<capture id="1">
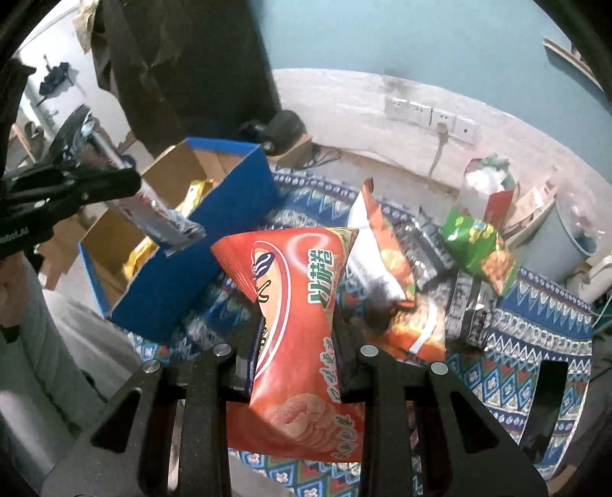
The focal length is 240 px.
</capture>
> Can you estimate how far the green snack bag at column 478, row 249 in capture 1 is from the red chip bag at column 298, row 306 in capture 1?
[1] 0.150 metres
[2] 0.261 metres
2
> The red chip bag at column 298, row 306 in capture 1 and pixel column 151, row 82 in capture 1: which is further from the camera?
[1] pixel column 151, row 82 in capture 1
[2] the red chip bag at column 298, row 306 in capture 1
1
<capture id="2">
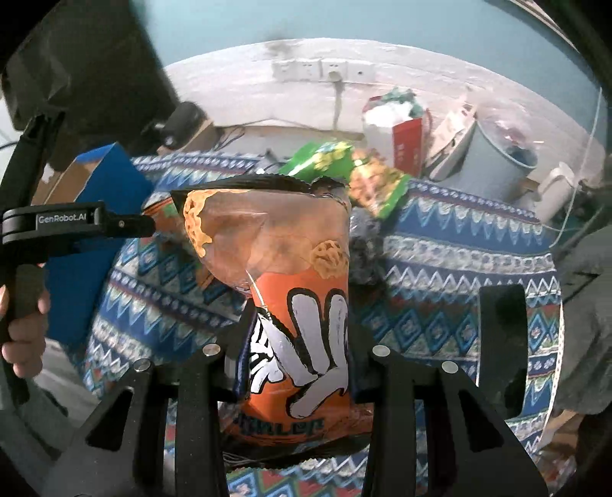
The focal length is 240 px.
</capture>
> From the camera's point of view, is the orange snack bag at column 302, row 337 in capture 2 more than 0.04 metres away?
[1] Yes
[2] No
1
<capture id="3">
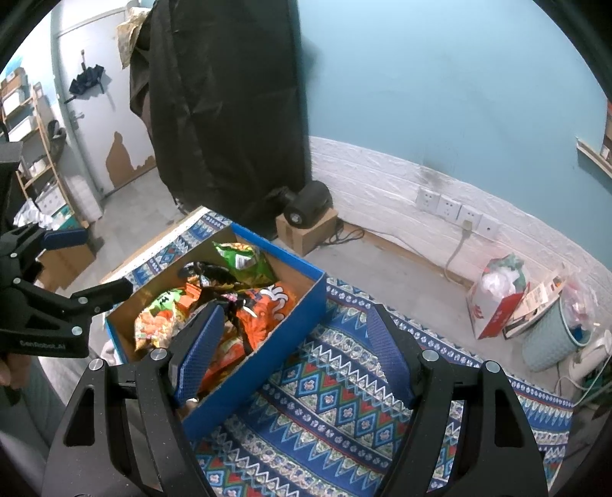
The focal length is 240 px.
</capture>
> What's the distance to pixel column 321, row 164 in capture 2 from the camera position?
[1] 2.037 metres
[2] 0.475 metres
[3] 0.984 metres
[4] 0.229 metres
4
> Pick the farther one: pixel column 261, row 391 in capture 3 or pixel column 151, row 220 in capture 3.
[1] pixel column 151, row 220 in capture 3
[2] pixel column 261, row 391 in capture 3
1
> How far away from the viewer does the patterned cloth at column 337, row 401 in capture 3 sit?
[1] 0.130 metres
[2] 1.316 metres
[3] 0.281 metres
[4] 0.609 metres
3
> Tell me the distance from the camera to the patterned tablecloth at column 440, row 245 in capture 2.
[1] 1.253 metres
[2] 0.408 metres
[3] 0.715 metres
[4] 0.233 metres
4
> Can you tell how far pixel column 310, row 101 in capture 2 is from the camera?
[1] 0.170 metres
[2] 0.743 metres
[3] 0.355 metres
2
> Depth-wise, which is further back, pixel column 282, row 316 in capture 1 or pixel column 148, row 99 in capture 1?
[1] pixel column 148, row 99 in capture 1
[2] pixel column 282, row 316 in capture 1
1
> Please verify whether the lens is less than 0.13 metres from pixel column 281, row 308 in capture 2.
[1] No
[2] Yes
2
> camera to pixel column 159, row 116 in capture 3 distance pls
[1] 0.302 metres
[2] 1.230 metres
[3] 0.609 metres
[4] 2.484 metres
3
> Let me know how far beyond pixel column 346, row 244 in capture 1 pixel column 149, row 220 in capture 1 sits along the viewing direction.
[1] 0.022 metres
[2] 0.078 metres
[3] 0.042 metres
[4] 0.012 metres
1
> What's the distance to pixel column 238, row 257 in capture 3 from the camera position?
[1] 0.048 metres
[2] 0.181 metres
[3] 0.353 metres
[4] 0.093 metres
3
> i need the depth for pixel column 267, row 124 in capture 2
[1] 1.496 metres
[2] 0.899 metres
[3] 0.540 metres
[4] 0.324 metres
2
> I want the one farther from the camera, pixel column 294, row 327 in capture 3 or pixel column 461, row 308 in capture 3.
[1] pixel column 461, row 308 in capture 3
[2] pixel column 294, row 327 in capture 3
1
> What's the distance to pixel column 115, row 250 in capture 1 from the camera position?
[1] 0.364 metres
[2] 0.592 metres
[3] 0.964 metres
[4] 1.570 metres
1
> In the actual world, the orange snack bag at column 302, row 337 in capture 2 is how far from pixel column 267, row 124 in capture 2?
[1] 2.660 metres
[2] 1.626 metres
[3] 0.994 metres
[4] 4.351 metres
3
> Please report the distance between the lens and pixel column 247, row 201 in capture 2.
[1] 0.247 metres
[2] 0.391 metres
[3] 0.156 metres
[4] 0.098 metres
4
